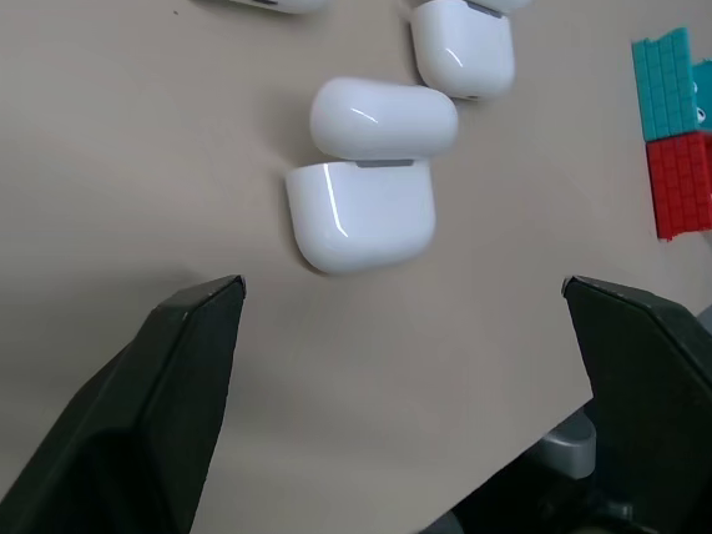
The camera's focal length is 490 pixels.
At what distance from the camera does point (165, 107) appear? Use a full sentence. The depth of point (165, 107) is 11.7 cm.
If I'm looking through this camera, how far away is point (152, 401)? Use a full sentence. Point (152, 401) appears at a camera distance of 6.1 cm.
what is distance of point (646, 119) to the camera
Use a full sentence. In this image, the depth of point (646, 119) is roughly 33.8 cm.
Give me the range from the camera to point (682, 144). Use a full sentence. In this image, the depth of point (682, 144) is roughly 33.3 cm.
